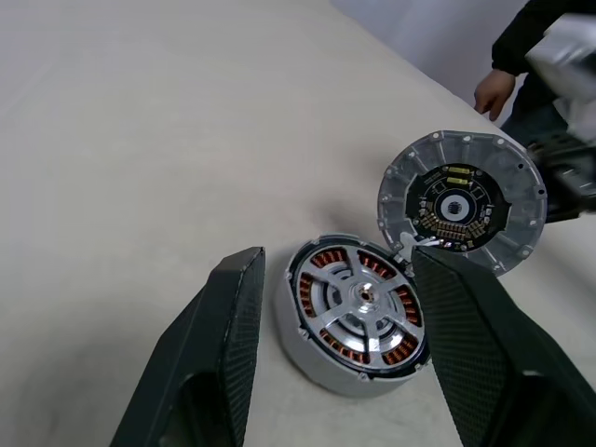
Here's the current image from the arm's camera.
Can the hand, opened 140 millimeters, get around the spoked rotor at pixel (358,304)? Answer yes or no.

yes

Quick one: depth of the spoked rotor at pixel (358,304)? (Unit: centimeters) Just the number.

18.4

